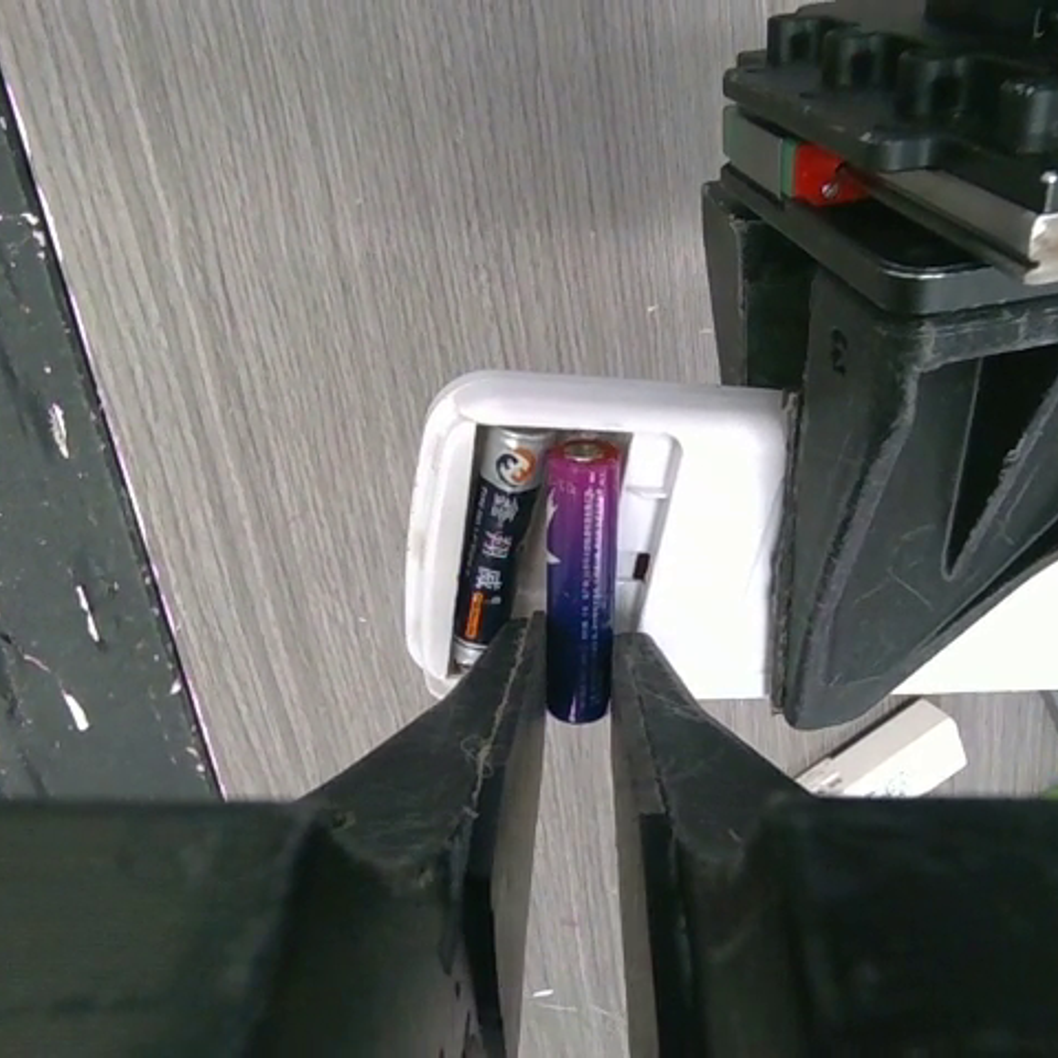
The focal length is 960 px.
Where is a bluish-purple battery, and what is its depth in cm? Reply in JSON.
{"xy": [585, 461], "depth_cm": 13.1}
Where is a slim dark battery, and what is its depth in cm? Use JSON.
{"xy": [514, 446], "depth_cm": 13.2}
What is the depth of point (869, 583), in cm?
14.0
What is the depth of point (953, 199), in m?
0.10
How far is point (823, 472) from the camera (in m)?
0.12
